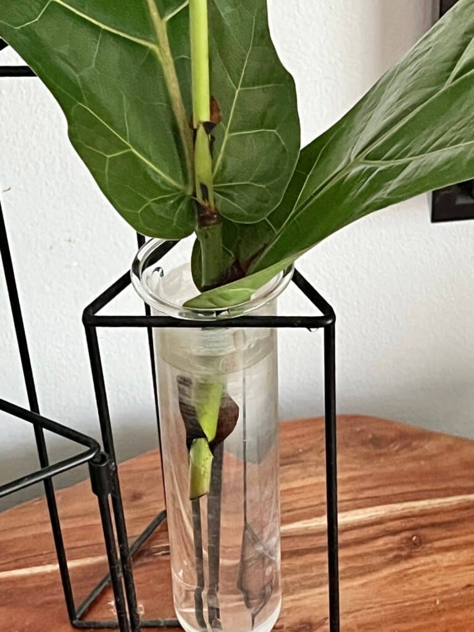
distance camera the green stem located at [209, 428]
37.8 centimetres.
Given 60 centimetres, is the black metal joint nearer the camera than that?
Yep.
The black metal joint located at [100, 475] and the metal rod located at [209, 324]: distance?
5.5 centimetres.
